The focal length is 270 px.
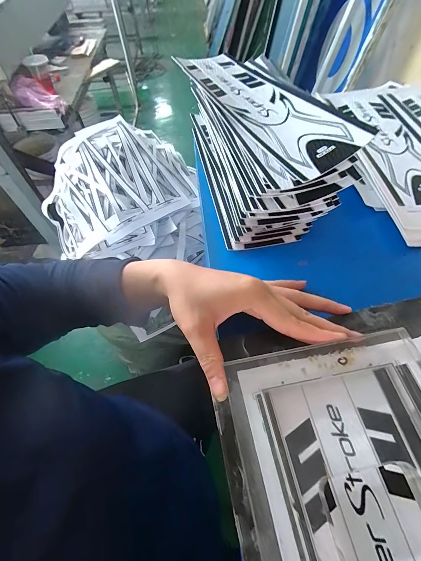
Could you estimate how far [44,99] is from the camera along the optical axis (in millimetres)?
1257

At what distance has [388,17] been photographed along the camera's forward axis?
3.588 ft

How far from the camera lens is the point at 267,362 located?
0.219 meters

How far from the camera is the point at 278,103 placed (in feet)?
1.123

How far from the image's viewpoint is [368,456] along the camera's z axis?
18.4cm

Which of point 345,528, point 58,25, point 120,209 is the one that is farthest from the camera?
point 58,25

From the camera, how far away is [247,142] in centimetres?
31.0

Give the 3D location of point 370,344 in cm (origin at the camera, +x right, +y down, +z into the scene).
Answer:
(13.5, 5.4, 22.4)

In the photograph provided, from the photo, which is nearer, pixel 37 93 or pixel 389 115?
pixel 389 115

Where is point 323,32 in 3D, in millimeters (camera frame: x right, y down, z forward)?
(662, -1457, 1560)

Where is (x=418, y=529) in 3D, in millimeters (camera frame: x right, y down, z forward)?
(132, 158, 169)

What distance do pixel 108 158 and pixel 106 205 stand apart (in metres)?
0.137

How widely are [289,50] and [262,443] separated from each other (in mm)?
2119

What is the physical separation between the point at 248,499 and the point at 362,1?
1.865 metres

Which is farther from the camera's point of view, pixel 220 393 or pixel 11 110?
pixel 11 110

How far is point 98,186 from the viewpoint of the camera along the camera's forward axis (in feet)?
2.197

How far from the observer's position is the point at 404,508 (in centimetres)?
17.5

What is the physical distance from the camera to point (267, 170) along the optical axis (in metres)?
0.283

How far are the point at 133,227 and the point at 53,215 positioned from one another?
0.366m

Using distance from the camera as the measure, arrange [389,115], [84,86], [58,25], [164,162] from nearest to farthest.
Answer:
[389,115]
[164,162]
[84,86]
[58,25]

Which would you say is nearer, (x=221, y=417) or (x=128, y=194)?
(x=221, y=417)

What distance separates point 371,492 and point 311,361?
0.293ft

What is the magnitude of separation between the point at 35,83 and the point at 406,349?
1.852 metres
